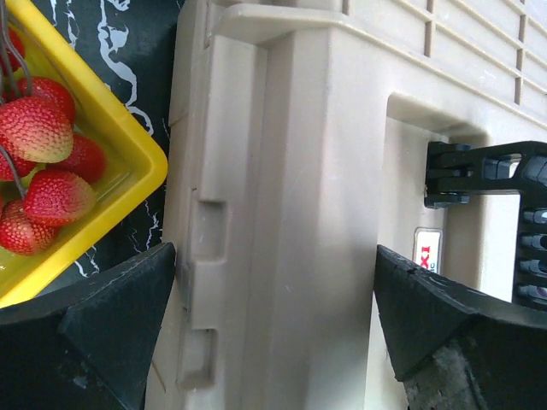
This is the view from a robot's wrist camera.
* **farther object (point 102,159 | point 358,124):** Point 102,159.
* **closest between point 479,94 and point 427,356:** Point 427,356.
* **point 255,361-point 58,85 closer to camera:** Point 255,361.
